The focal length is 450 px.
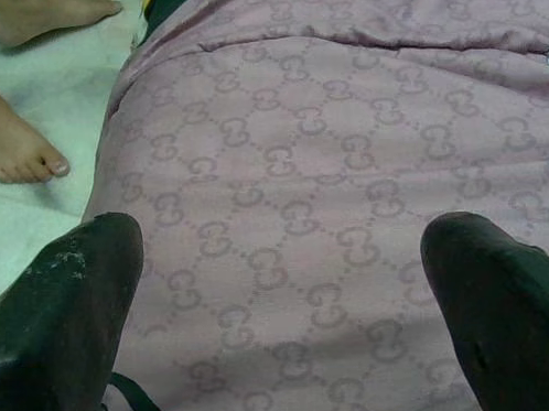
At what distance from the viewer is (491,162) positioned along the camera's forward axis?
7.30 inches

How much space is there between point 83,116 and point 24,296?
0.802m

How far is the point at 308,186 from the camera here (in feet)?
0.586

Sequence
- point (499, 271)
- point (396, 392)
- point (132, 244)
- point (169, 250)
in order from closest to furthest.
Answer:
point (499, 271)
point (132, 244)
point (396, 392)
point (169, 250)

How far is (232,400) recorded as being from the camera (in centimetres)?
14.8

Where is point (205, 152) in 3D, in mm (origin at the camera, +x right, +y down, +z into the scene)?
(-30, -23, 190)

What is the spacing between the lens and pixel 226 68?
0.220m

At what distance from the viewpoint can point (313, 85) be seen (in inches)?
8.20

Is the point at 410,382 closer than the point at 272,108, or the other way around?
the point at 410,382

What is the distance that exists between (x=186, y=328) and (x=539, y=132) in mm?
166

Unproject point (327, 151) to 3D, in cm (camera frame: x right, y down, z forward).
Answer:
(2.2, -2.3, 18.8)

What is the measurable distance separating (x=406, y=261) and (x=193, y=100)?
0.122 m

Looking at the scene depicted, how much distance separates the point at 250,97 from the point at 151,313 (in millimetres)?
106

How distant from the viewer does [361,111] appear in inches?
7.81

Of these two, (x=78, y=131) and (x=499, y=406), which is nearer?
(x=499, y=406)

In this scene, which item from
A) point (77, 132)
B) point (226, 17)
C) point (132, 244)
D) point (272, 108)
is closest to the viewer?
point (132, 244)

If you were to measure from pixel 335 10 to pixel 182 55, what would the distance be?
0.285 ft

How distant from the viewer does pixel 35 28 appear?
818 millimetres

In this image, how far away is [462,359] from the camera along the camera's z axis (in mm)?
86

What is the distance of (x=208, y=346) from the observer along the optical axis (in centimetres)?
15.2

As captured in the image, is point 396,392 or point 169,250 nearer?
point 396,392

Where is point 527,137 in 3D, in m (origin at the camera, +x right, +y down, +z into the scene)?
(0.107, -0.029, 0.193)

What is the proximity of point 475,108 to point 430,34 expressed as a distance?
0.182 ft
